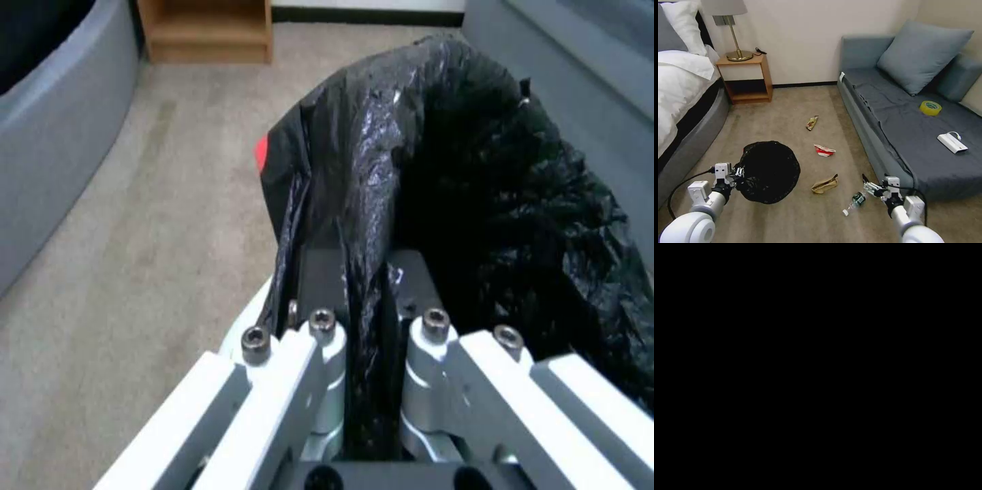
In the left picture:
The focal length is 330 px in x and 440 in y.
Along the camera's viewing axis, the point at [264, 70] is 111.0 cm out.
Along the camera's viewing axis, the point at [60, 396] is 47.6 cm out.
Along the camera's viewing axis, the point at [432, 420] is 8.7 cm out.
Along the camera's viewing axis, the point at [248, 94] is 101.3 cm out.
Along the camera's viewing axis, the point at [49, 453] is 43.4 cm out.
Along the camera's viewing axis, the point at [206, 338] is 54.6 cm out.
